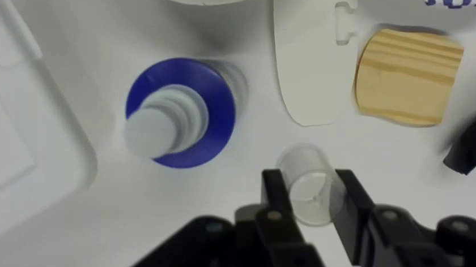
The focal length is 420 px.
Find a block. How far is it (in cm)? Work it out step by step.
Position in the image: (406, 77)
Endpoints: (358, 62), (451, 88)
Span in pixels = sqrt((451 - 358)^2 + (88 - 62)^2) = 97 px
Physical span ≈ 7.1 cm
Distance from the camera = focal length * physical span / span in pixels = 420 * 7.1 / 97 = 30.7 cm
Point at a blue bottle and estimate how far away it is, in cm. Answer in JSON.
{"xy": [220, 117], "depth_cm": 19.0}
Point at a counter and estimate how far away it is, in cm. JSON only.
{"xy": [165, 202], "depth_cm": 34.8}
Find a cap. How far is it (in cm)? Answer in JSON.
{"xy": [311, 190], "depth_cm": 15.7}
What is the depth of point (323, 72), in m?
0.31
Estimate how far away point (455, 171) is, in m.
0.30
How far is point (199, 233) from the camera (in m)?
0.12
